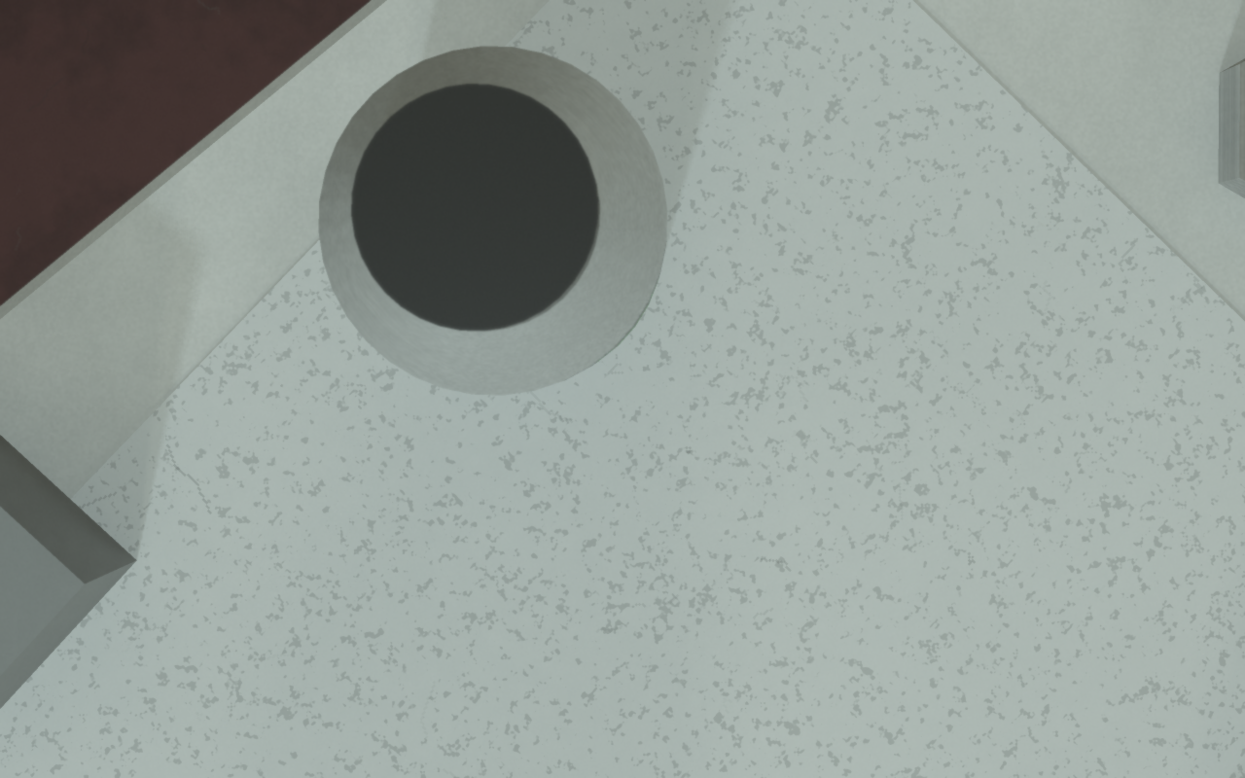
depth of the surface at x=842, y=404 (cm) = 47
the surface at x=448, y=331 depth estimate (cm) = 36
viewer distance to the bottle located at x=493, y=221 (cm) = 34
